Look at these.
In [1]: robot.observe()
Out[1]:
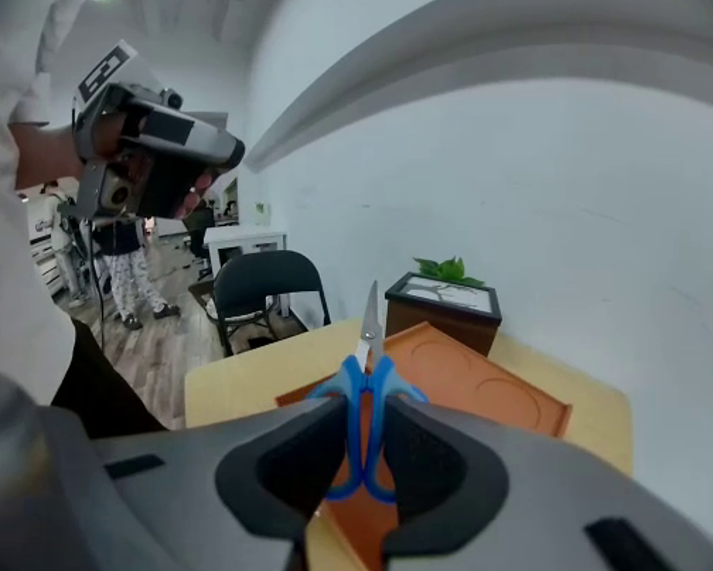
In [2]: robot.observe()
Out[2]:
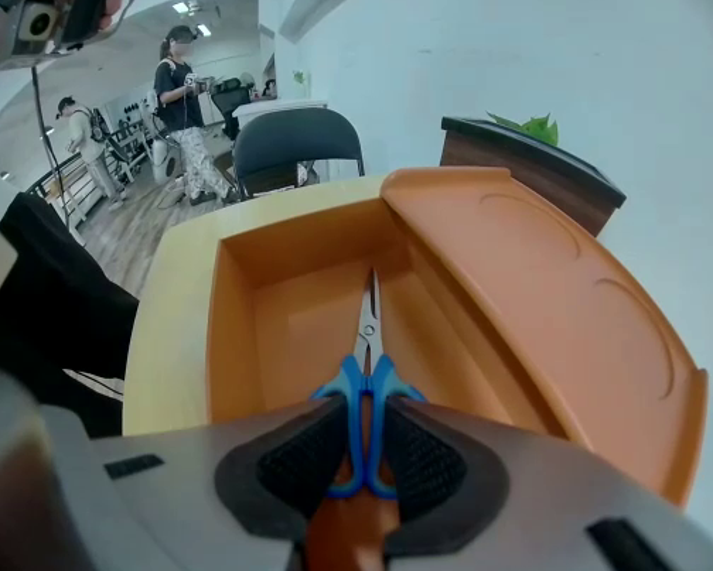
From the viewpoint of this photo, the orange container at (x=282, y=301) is 16.6 cm away.
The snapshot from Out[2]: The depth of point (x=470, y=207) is 14.4 cm.
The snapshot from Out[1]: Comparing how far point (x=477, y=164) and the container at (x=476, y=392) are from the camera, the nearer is the container at (x=476, y=392).
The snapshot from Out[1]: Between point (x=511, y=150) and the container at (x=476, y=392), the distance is 50.2 cm.
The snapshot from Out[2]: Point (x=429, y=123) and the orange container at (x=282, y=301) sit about 67.6 cm from each other.
